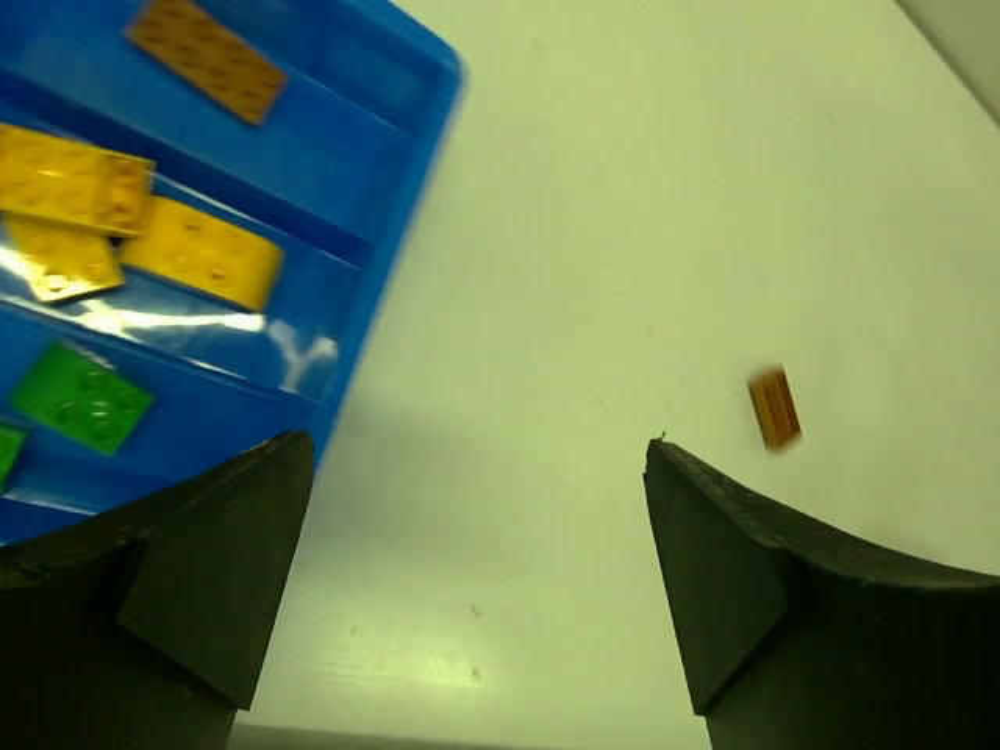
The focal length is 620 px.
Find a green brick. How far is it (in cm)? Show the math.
Position in the image: (71, 394)
Edges: (63, 433), (99, 366)
Size in pixels = √((99 - 63)² + (433 - 366)²) = 76 px
True size ≈ 3.2 cm
Distance = focal length × true size / size in pixels = 620 × 3.2 / 76 = 26.1 cm
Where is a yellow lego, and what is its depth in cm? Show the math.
Position in the image: (189, 246)
Edges: (190, 286), (215, 219)
Size in pixels = √((215 - 190)² + (286 - 219)²) = 72 px
True size ≈ 3.1 cm
Distance = focal length × true size / size in pixels = 620 × 3.1 / 72 = 26.7 cm
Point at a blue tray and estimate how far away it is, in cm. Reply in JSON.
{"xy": [324, 180], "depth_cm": 32.4}
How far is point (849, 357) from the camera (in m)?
0.555
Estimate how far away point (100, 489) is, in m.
0.281
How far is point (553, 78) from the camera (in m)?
0.392
